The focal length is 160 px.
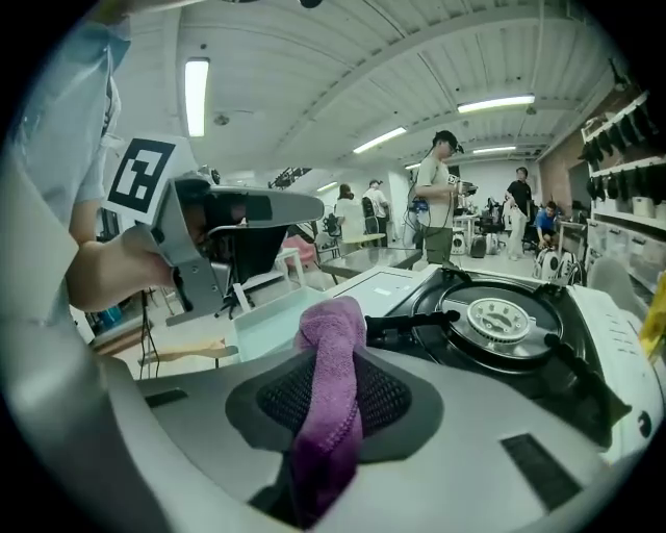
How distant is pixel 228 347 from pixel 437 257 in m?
1.574

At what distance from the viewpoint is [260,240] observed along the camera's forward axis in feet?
0.467

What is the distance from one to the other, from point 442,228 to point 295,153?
393.2 centimetres

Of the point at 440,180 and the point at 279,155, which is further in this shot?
the point at 279,155

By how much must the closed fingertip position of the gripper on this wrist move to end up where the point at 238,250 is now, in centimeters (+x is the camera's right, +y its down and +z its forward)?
(-8.6, -7.0, 2.7)

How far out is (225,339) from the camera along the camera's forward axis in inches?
9.29

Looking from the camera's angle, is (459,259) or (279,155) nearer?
(459,259)

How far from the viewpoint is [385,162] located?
4453 millimetres

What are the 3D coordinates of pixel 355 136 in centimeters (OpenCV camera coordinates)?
(43.3, -309.9, 306.0)

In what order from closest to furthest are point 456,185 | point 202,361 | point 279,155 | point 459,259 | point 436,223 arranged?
point 202,361 → point 456,185 → point 436,223 → point 459,259 → point 279,155

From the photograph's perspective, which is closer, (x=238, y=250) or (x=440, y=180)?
(x=238, y=250)

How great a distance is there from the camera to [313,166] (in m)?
4.067

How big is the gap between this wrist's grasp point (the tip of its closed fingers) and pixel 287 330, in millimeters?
231

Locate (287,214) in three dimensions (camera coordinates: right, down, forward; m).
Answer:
(-0.041, -0.045, 0.125)

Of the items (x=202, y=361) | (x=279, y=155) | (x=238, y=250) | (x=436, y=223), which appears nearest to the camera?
(x=238, y=250)

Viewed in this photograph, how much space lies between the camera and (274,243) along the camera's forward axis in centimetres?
15.2

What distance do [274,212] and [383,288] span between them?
36.4cm

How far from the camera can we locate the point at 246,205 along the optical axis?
10.7 centimetres

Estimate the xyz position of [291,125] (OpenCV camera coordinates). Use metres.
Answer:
(-0.839, -2.659, 2.268)

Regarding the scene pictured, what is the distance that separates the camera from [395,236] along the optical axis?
5216 mm

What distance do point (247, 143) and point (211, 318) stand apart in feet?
11.105

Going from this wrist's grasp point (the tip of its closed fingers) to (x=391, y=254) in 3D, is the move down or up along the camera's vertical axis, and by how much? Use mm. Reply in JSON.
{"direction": "up", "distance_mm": 166}

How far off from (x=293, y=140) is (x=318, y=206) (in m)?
3.479

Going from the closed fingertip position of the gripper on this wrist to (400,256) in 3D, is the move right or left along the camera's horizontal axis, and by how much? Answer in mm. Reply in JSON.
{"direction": "right", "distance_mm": 489}

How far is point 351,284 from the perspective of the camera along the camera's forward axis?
0.479m

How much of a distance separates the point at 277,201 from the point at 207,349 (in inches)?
10.48

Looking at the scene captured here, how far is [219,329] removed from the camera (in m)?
1.725
